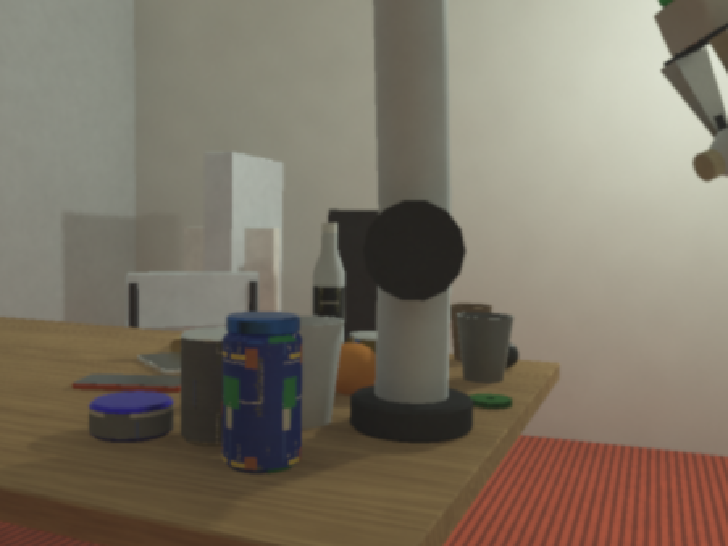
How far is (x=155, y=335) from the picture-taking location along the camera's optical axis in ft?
4.73

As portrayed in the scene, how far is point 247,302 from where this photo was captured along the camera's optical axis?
232.8cm

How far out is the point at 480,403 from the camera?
88.0 centimetres

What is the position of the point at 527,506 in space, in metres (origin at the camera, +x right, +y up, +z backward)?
(0.593, -0.853, -2.606)

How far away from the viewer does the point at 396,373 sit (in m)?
0.75

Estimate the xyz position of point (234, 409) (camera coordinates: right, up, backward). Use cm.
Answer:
(-11.3, -11.9, -61.5)

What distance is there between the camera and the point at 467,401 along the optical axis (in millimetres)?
762

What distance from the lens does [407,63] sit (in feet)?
2.40

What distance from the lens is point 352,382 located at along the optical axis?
35.62 inches

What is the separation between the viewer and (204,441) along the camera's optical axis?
0.69 m

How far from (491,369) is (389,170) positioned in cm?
40.6
